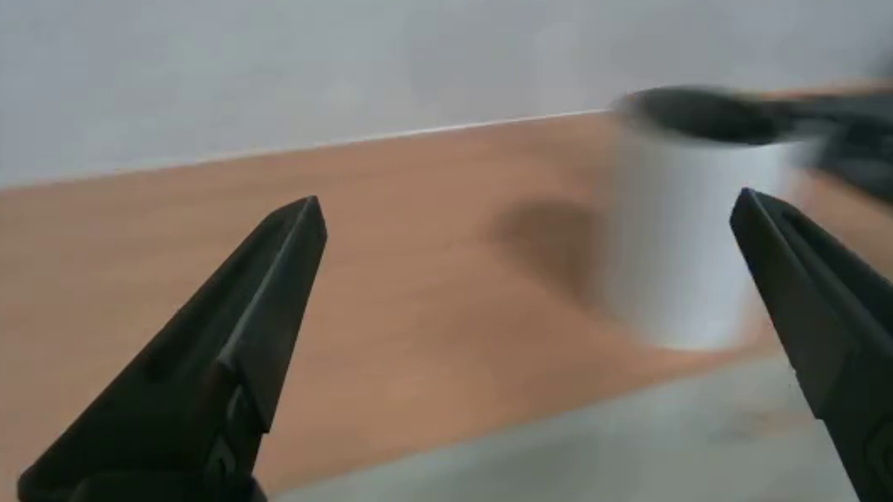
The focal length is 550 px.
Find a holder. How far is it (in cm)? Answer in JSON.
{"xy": [684, 214], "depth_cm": 42.5}
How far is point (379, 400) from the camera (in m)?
0.441
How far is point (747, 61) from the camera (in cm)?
110.1
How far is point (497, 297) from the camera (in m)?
0.553
